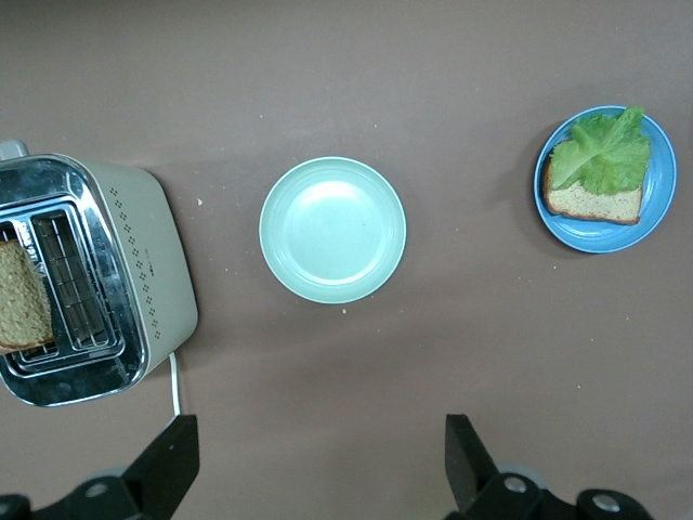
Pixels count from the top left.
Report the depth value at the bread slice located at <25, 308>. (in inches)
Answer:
16.1
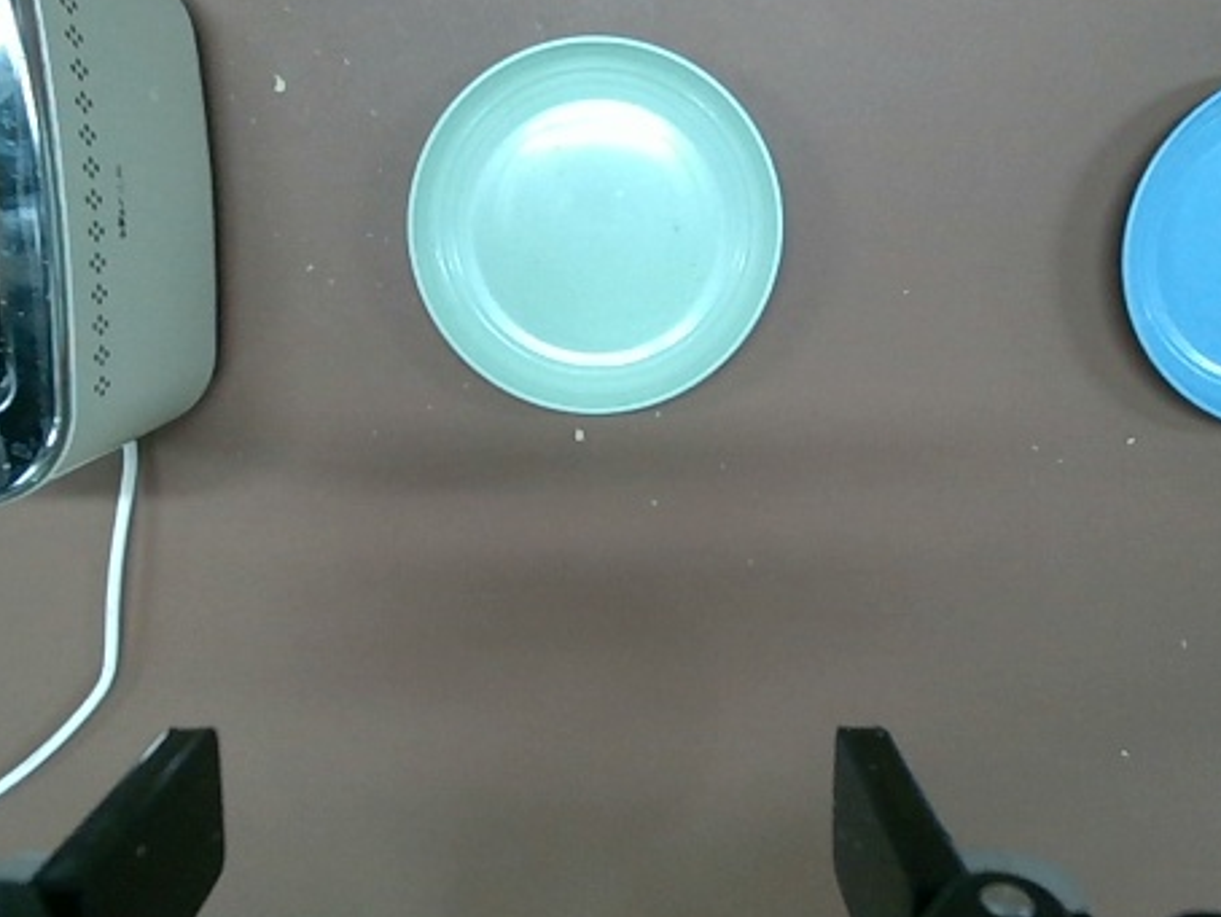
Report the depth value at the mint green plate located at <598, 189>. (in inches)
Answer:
22.2
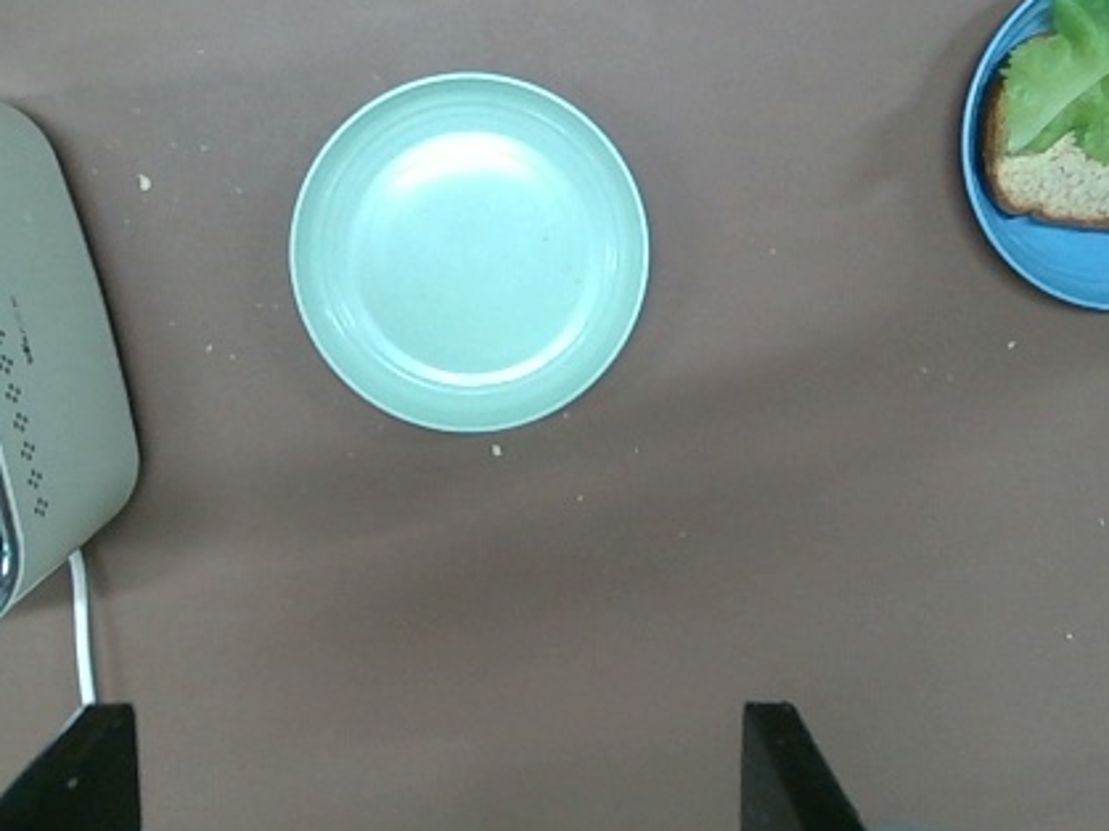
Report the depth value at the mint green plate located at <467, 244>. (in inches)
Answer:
23.0
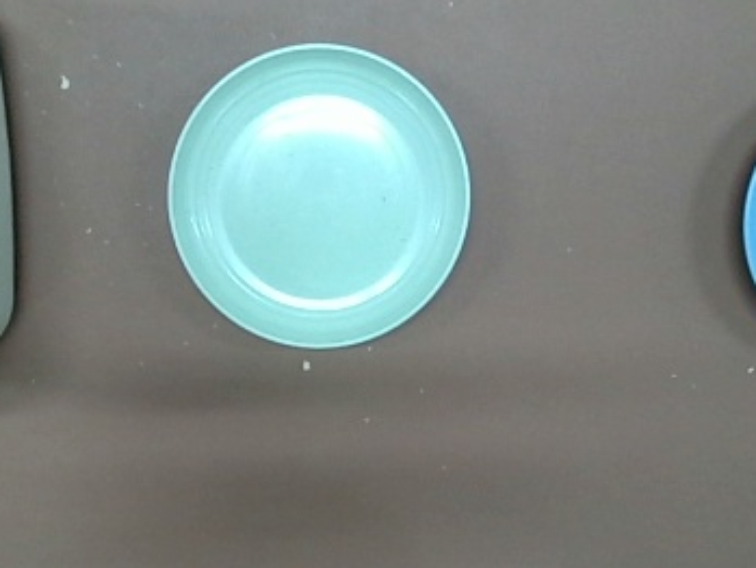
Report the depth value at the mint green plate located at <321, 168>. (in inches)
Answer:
22.2
